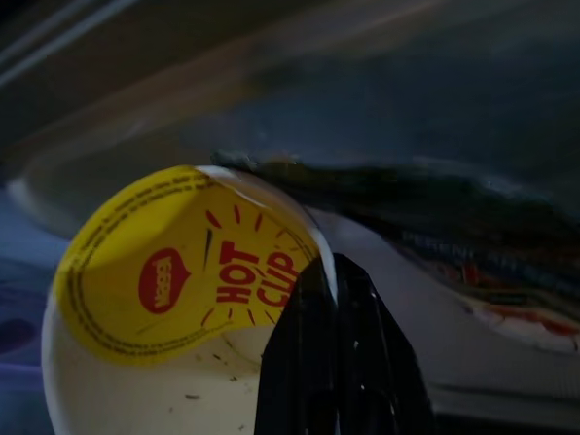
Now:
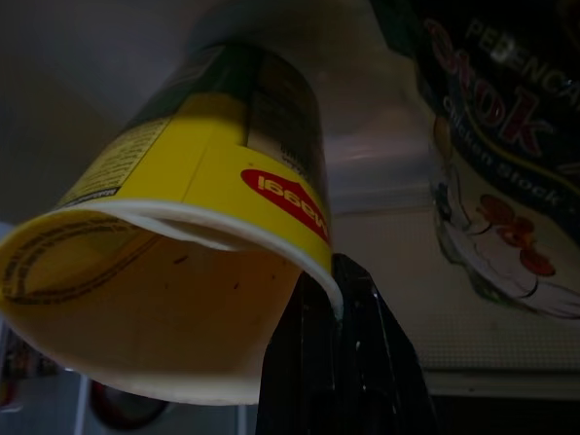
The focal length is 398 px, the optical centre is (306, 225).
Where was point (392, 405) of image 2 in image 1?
on the gripper
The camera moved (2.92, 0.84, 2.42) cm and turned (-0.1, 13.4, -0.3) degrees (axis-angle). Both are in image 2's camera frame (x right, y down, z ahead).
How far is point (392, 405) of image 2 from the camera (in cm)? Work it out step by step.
Same point in image 1: it moves with the camera, so can't triangulate
Depth by eye ≈ 6.3 cm
